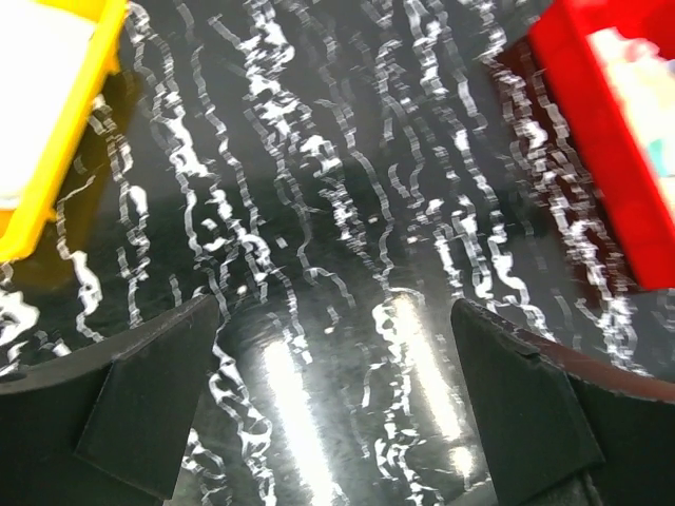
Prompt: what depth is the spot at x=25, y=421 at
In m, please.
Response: about 0.060 metres

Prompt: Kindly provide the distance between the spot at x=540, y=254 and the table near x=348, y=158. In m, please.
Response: about 0.265 metres

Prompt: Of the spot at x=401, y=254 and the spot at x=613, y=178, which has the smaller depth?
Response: the spot at x=401, y=254

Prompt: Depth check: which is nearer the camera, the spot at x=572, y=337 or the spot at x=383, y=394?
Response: the spot at x=383, y=394

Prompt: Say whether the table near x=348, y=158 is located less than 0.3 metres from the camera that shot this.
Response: no

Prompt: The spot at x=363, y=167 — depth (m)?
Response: about 0.448 metres

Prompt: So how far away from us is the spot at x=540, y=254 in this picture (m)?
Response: about 0.502 metres

